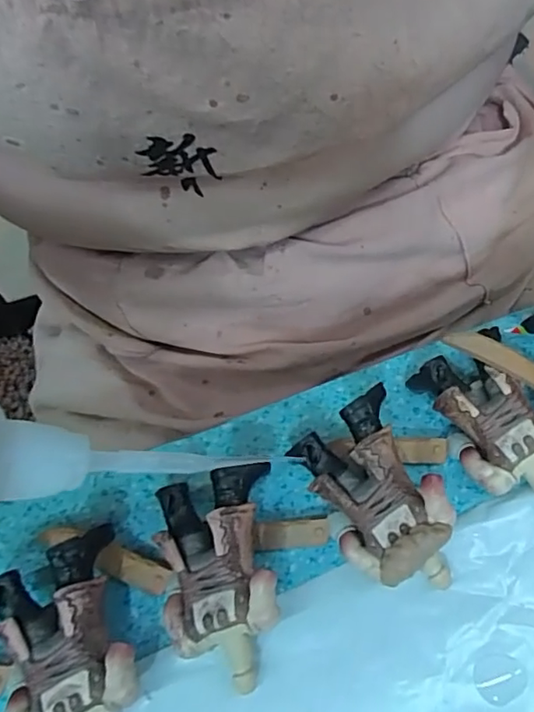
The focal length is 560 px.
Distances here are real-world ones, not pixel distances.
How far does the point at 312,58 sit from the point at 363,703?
0.646ft

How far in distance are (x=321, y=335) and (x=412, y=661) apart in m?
0.178

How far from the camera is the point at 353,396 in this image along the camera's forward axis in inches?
7.96

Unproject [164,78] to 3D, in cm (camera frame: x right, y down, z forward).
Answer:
(-3.1, -9.0, 18.7)

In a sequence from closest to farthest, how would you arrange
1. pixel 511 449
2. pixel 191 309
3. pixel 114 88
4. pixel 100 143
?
pixel 511 449
pixel 114 88
pixel 100 143
pixel 191 309

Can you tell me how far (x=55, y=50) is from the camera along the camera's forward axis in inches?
6.96

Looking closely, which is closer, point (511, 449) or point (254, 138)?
point (511, 449)

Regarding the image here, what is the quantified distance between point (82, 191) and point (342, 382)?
0.462 feet

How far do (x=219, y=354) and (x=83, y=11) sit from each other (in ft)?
0.620

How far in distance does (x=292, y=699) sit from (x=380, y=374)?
0.104 meters

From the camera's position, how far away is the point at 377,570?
16.5 cm

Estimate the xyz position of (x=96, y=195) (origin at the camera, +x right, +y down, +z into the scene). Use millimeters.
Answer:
(-69, -70, 256)

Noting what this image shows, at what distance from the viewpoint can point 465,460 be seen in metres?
0.171

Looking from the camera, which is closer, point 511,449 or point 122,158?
point 511,449

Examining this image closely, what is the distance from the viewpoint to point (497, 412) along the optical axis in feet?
0.548

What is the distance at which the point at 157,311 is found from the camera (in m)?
0.324

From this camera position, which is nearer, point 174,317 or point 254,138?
point 254,138

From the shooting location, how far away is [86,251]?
33.6 centimetres

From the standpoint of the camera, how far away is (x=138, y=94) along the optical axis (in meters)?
0.191

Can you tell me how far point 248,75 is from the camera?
18.5 cm

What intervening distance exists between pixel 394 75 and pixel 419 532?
156mm

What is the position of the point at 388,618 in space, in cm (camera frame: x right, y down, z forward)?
(3.8, 7.8, 16.6)

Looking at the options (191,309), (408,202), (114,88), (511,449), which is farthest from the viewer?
(191,309)
